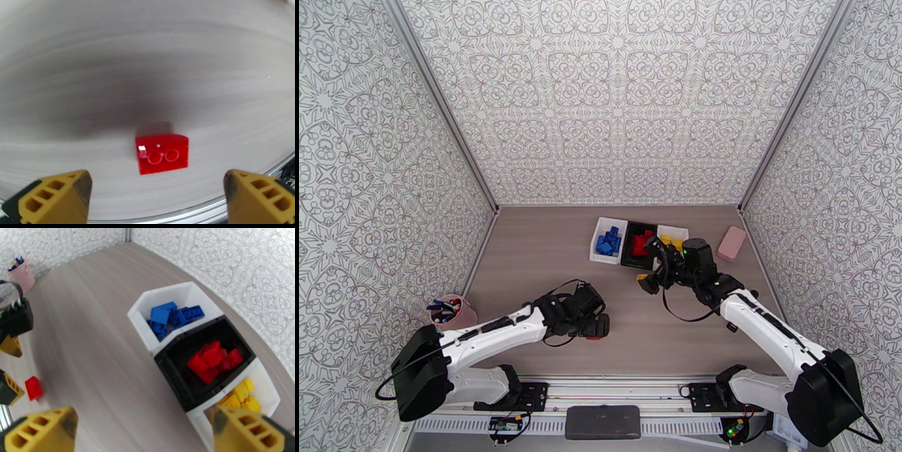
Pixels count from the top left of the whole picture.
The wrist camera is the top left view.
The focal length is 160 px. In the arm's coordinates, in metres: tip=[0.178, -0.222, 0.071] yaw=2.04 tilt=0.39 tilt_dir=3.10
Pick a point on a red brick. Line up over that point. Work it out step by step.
Red brick: pixel (162, 154)
Where the gripper would land: (147, 155)
Gap right in the image ≈ 0.014 m
Gap up in the image ≈ -0.001 m
Image right, in the arm's axes = (cos(yaw), sin(yaw)) = (cos(2.04), sin(2.04)) = (-0.452, 0.892)
Image up, in the arm's axes = (-sin(yaw), cos(yaw)) = (-0.892, -0.452)
Move = gap right × image right + gap up × image up = 0.014 × (-0.452, 0.892) + (-0.001) × (-0.892, -0.452) = (-0.005, 0.013) m
New position = tip + move = (0.178, -0.222) + (-0.005, 0.013) = (0.173, -0.209) m
Length of the move = √((-0.005)² + 0.013²) = 0.014 m
Lined up already (within 0.02 m)? 0.014 < 0.02, so yes
